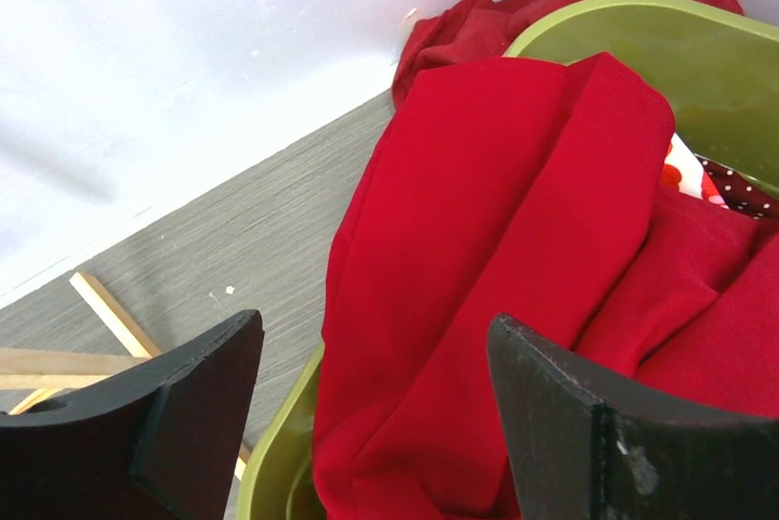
Would the dark red cloth near 509,219 be on the right or left hand side of a person facing the camera head-on? Return JSON.
=> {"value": "left"}
Relative to the dark red cloth near 509,219, is steering to the right a move toward or away from it? Return JSON.
=> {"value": "toward"}
If I push the olive-green bin near 748,78 from its right side, will it move toward the centre or away from the centre of the photo? Return JSON.
=> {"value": "toward the centre"}
